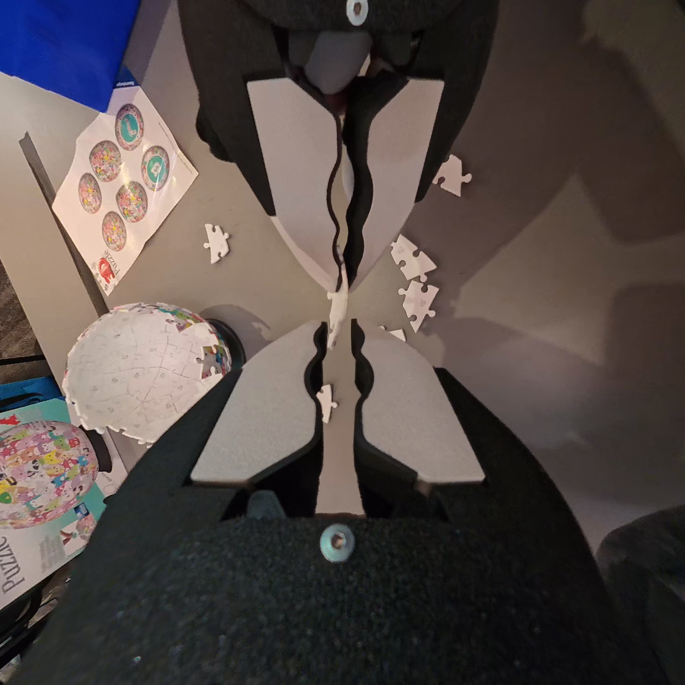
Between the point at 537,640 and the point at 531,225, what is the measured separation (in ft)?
0.780

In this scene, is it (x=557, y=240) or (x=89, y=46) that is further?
(x=89, y=46)

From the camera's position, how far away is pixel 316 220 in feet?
0.388

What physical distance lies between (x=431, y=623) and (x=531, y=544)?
0.081ft

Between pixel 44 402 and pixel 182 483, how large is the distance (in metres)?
0.471

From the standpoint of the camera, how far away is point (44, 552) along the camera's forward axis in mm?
323

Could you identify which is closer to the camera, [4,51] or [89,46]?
[4,51]

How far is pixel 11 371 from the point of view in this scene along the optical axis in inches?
68.02

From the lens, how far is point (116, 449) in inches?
16.49

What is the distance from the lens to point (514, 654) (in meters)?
0.038

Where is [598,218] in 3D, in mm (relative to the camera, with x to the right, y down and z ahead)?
(173, -84, 195)

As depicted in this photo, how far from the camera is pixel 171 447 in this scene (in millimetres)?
69

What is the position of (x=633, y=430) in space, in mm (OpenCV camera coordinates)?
(209, 63, 206)

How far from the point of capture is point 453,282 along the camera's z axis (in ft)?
0.761

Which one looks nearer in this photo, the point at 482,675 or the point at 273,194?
the point at 482,675

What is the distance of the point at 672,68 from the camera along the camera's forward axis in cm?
17.2

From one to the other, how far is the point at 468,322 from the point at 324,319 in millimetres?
127
